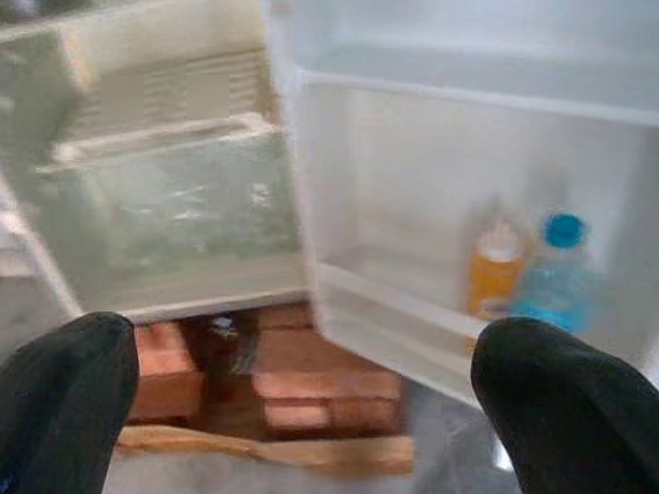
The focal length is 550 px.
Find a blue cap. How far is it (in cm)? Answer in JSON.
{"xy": [563, 234], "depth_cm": 43.9}
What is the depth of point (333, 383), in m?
0.789
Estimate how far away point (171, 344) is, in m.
0.925
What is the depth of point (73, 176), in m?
0.801
